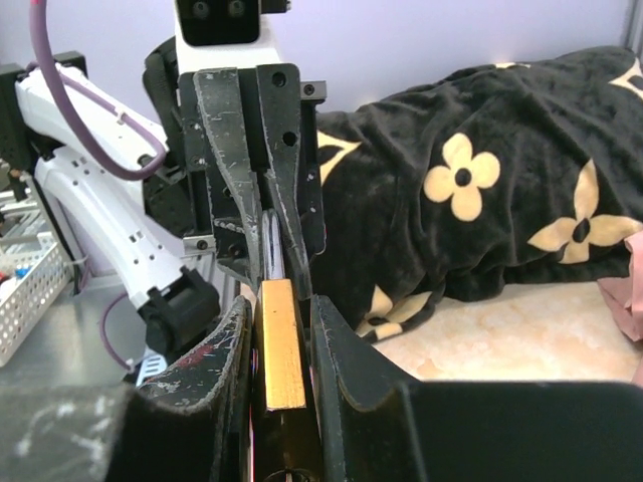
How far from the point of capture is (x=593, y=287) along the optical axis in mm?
627

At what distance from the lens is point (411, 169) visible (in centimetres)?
56.8

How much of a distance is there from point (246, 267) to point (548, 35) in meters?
0.750

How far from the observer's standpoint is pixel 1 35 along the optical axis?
1.991 ft

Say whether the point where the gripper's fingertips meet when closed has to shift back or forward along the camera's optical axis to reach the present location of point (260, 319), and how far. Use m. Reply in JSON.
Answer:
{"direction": "back", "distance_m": 0.037}

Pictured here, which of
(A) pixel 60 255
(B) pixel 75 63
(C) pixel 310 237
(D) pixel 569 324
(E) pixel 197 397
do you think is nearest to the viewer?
(E) pixel 197 397

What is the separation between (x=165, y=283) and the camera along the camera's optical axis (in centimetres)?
48.1

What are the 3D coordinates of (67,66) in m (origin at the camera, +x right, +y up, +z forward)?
(-0.249, 0.171, 0.414)

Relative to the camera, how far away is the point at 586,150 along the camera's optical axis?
1.924ft

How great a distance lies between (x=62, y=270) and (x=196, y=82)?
0.717 metres

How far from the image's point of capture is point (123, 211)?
477mm

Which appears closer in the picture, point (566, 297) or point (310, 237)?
point (310, 237)

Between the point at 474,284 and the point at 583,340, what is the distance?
14.7cm

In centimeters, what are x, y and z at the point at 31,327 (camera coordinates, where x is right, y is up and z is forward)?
(-47.5, -14.2, 68.6)

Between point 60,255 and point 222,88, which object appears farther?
point 60,255

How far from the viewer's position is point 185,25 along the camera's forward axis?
0.713 feet

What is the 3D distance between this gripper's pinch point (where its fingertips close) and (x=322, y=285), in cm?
43.8

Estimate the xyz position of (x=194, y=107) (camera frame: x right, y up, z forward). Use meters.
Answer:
(-0.064, 0.067, 0.216)

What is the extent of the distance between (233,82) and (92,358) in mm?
560

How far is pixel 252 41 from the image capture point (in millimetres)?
231

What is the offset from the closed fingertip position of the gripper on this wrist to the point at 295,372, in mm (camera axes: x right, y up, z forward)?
(5, -7, -55)

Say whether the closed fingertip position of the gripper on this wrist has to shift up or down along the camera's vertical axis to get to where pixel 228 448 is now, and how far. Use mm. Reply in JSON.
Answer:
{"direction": "down", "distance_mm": 18}

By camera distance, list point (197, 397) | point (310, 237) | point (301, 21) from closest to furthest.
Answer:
1. point (197, 397)
2. point (310, 237)
3. point (301, 21)

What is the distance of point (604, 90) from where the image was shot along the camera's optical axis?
621 mm

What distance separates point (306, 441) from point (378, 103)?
0.637 meters

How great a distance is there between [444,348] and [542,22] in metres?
0.556

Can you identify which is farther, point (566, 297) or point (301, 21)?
point (301, 21)
